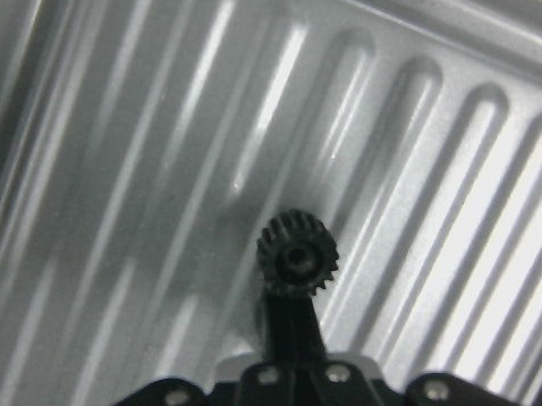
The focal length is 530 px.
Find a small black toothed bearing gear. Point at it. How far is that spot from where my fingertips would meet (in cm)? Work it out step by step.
Where the fingertips would meet: at (287, 331), depth ≈ 16.0 cm
Small black toothed bearing gear: at (297, 255), depth ≈ 14.5 cm
Ahead = object depth − fingertip depth = 14.5 − 16.0 = -1.5 cm
Right of the fingertips ≈ 0.2 cm
Down from the fingertips ≈ -2.6 cm
Distance = √(ahead² + right² + down²) = √((-1.5)² + 0.2² + (-2.6)²) = 3.0 cm
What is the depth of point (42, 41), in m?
0.137
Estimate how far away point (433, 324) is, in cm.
15.8
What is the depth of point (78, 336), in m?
0.152
